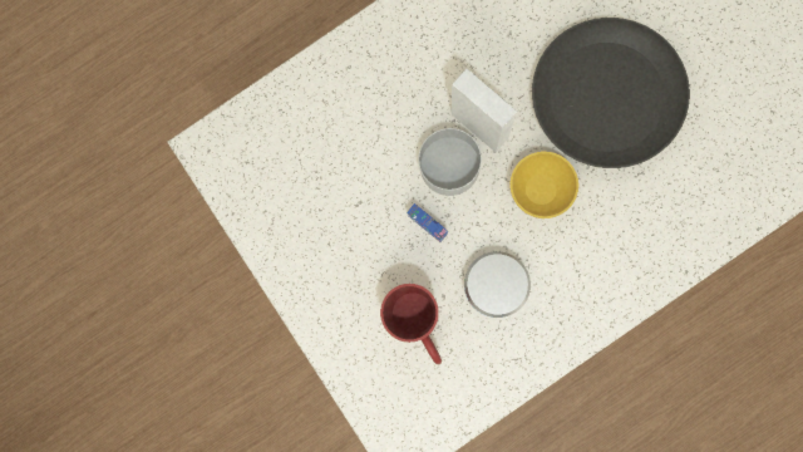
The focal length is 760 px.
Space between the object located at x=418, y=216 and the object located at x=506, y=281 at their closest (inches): 2
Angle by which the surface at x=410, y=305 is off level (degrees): 0
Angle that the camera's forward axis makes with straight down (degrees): 8
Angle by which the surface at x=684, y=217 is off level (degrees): 0
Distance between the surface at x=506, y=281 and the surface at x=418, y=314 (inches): 5
